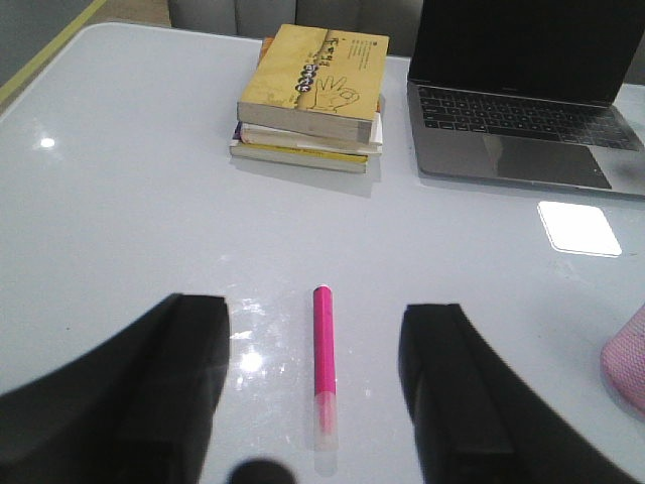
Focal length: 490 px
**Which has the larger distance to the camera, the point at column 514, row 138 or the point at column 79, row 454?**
point at column 514, row 138

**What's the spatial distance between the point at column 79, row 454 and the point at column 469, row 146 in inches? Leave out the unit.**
23.0

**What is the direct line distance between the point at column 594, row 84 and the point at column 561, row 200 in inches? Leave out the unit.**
9.8

